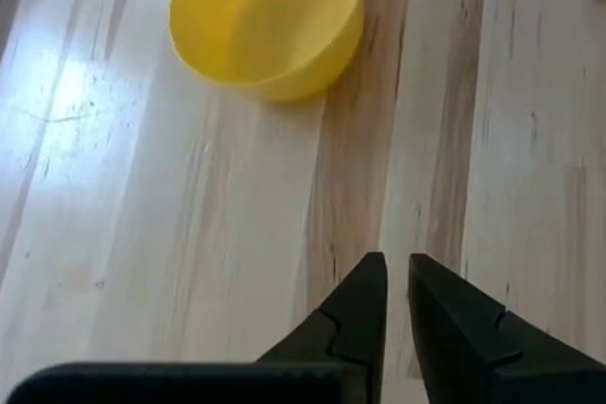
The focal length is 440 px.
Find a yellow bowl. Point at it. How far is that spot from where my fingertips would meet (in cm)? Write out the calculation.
Where the fingertips would meet: at (396, 281), depth ≈ 11.0 cm
Yellow bowl: at (267, 12), depth ≈ 29.3 cm
Forward = object depth - fingertip depth = 29.3 - 11.0 = 18.3 cm
Right of the fingertips ≈ -7.0 cm
Down from the fingertips ≈ -14.9 cm
Distance = sqrt(forward^2 + right^2 + down^2) = sqrt(18.3^2 + (-7.0)^2 + (-14.9)^2) = 24.6 cm
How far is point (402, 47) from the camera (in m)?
0.264
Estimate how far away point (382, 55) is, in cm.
26.6
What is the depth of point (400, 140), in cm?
25.0
